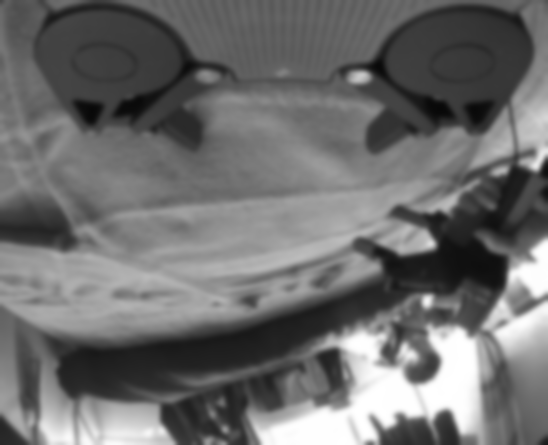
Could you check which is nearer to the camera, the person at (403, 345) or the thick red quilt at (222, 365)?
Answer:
thick red quilt
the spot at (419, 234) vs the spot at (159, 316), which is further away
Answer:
spot at (419, 234)
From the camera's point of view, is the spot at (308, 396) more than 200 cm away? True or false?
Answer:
false
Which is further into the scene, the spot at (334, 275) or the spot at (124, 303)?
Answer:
spot at (334, 275)
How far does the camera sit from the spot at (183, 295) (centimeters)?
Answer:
31
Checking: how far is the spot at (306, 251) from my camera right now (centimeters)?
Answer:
31
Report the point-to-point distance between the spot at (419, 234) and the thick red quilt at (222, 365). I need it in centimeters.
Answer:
54
